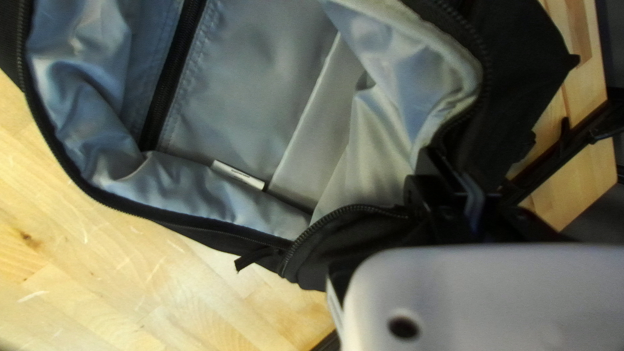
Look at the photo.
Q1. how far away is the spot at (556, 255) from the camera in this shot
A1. 3.4 inches

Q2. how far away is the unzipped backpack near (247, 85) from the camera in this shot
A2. 10.8 inches

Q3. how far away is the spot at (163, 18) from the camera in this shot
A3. 9.3 inches

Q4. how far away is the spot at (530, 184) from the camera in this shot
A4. 17.0 inches

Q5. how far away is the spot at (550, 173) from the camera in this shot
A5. 17.1 inches

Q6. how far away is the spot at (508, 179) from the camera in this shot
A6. 17.2 inches

